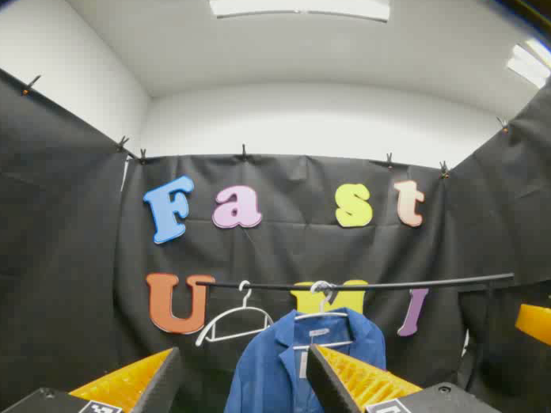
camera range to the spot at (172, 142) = 185.3 cm.
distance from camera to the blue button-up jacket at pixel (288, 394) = 43.7 cm.
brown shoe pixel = Not in frame.
